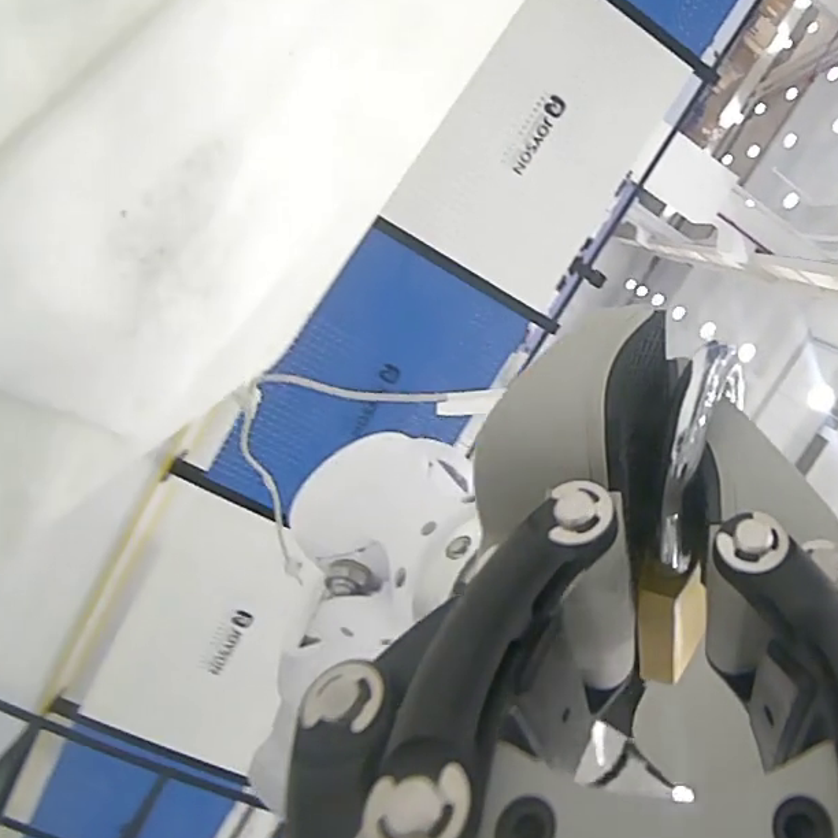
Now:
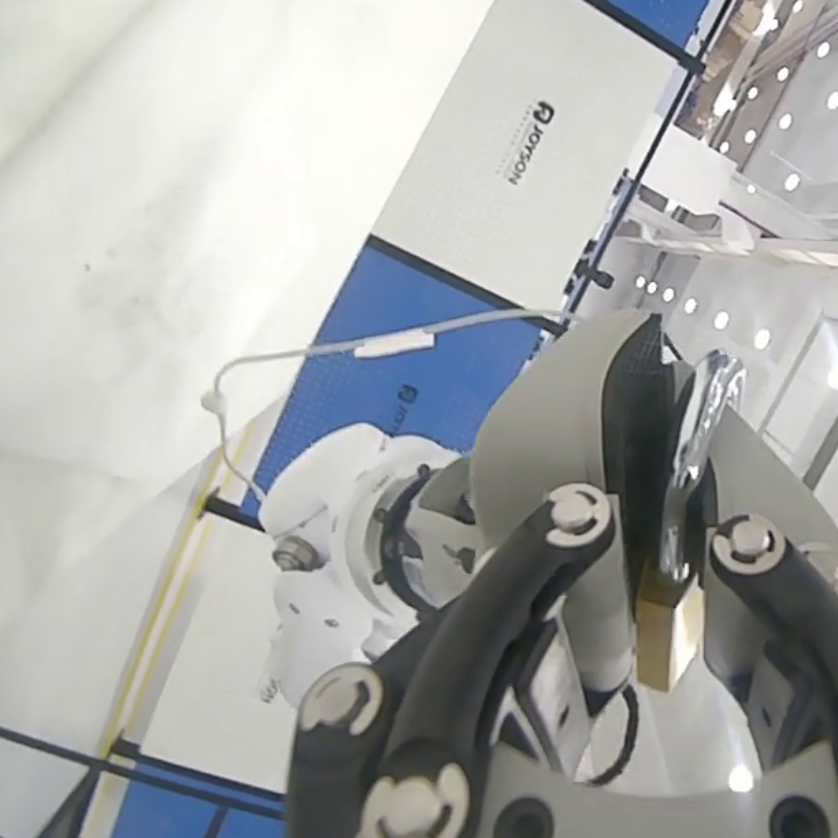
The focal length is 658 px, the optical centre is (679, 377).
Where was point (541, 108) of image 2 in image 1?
[553, 102]
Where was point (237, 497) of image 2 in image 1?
[205, 463]
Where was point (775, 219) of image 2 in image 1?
[771, 236]
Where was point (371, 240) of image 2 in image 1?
[379, 221]
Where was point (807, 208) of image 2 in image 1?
[803, 228]
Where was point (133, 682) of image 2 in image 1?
[78, 641]
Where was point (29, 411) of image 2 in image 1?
[38, 357]
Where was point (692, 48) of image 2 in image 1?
[708, 59]
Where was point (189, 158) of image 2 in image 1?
[229, 116]
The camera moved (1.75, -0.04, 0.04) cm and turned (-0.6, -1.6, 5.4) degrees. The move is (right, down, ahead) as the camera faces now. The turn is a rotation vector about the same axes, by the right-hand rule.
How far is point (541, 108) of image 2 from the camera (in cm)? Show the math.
Same point in image 1: (553, 102)
Lens distortion: small
Without the rotation = (553, 102) rotated by (0.6, 1.6, -5.4) degrees = (546, 108)
Disparity in x = 546 - 541 = 5 px, too small to triangulate
Depth: about 309.1 cm
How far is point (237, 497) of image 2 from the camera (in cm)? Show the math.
Same point in image 1: (205, 463)
Lens distortion: too large to triangulate
Depth: about 339.9 cm
